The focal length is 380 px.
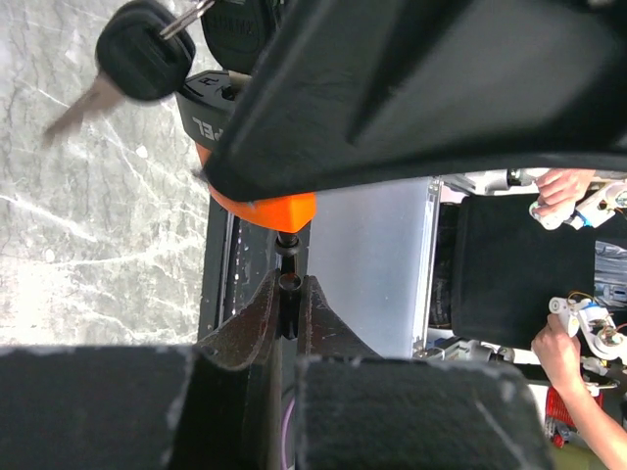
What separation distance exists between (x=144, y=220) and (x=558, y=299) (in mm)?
895

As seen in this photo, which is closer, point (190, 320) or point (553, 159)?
point (553, 159)

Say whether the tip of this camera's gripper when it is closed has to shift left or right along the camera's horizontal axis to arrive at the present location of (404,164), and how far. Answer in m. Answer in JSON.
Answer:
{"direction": "right", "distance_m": 0.025}

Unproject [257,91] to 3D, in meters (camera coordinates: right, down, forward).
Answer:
(-0.010, -0.028, 0.072)

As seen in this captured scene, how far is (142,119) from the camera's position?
315 mm

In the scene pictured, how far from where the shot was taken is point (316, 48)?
67 mm

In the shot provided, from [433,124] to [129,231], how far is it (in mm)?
298

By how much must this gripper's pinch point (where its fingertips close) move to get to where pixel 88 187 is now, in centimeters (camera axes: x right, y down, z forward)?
(-16.3, -5.5, 13.8)

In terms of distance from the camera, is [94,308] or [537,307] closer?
[94,308]

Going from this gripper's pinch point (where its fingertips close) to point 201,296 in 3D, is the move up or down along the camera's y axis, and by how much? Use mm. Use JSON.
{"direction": "down", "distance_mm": 41}

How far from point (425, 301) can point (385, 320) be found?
7.34 inches

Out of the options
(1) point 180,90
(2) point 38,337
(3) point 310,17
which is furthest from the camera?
(2) point 38,337

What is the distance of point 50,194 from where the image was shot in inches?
10.57

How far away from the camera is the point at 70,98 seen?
0.893 ft

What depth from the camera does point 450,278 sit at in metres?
1.00

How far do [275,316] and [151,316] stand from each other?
0.28m

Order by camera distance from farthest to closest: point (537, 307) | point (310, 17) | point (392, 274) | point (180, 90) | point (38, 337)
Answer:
point (537, 307), point (392, 274), point (38, 337), point (180, 90), point (310, 17)

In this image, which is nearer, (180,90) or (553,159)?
(553,159)

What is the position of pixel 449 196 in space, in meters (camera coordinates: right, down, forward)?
(0.359, -0.108, 1.002)

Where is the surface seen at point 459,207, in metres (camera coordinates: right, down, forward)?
(0.394, -0.081, 1.021)

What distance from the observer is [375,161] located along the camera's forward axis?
7.8cm

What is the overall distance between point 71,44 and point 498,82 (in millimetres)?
307

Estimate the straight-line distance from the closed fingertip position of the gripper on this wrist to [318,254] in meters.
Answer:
0.37

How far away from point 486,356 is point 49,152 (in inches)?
41.13

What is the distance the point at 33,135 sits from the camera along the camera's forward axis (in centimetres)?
25.8

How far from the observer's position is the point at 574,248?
87.3 centimetres

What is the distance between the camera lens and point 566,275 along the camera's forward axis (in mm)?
880
